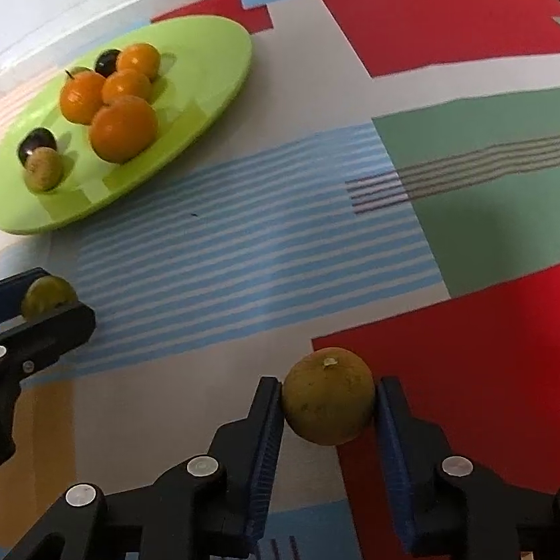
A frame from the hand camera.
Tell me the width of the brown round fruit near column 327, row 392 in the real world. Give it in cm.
2.5 cm

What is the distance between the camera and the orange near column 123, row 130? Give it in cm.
18.8 cm

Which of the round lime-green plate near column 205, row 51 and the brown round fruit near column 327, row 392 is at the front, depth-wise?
the brown round fruit

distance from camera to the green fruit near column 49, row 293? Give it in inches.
5.5 in

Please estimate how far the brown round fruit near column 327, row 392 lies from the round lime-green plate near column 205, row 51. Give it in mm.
255 mm

